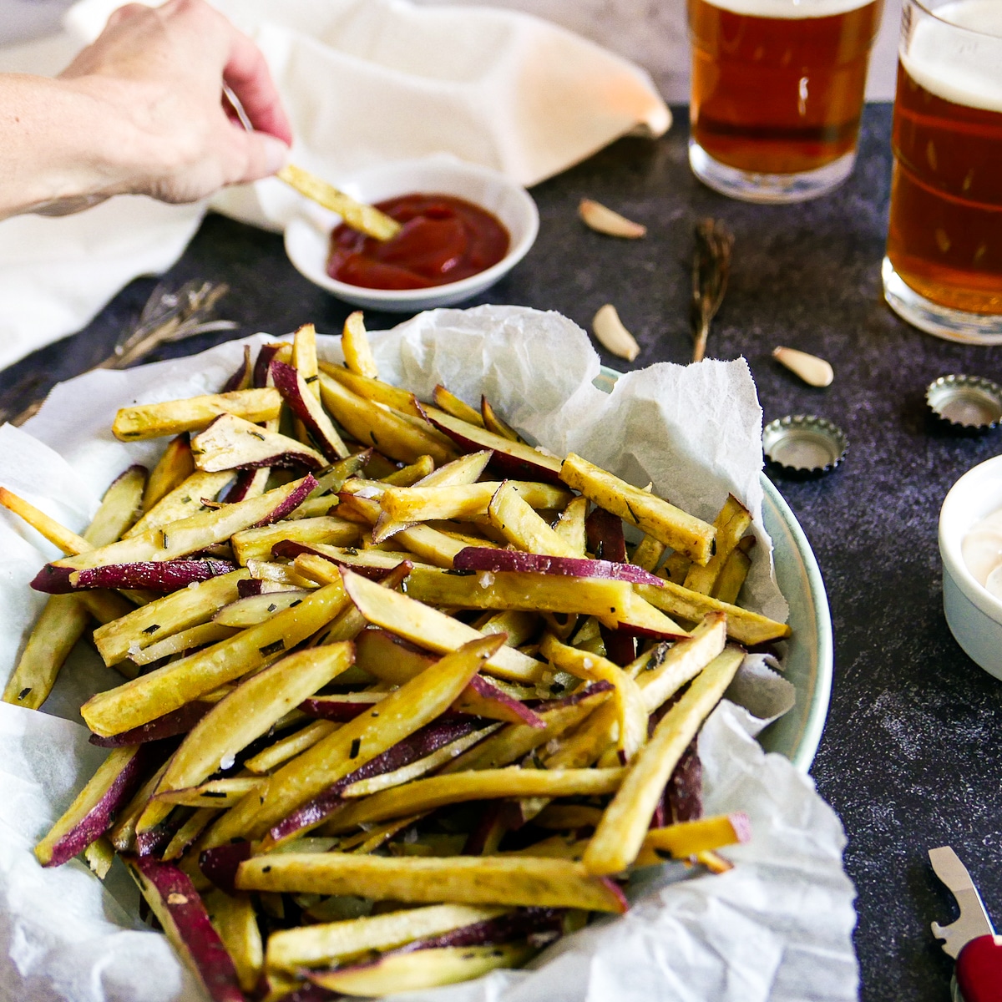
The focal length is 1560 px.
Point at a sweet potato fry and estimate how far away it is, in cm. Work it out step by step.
Position in the image: (435, 880)
Edges: (240, 871), (621, 892)
Size in pixels = √((621 − 240)² + (892 − 871)²) = 382 px
Real size ≈ 9.2 cm
Distance from the camera = focal length × real size ÷ size in pixels = 1560 × 9.2 ÷ 382 = 37.6 cm
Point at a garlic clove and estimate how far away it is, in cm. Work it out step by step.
Position in the image: (608, 220)
Edges: (577, 206), (642, 235)
Size in pixels = √((642 − 577)² + (235 − 206)²) = 71 px
Real size ≈ 2.9 cm
Distance from the camera = focal length × real size ÷ size in pixels = 1560 × 2.9 ÷ 71 = 63.7 cm
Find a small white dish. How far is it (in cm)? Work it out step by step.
Position in the image: (410, 181)
Edges: (285, 251), (534, 205)
Size in pixels = √((534 − 285)² + (251 − 205)²) = 253 px
Real size ≈ 9.8 cm
Distance from the camera = focal length × real size ÷ size in pixels = 1560 × 9.8 ÷ 253 = 60.4 cm
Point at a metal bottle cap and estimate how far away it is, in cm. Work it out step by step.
Position in the image: (803, 445)
Edges: (761, 440), (847, 449)
Size in pixels = √((847 − 761)² + (449 − 440)²) = 86 px
Real size ≈ 3.0 cm
Distance from the camera = focal length × real size ÷ size in pixels = 1560 × 3.0 ÷ 86 = 54.4 cm
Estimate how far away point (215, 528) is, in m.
0.449
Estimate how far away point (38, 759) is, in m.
0.420
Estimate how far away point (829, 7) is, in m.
0.569
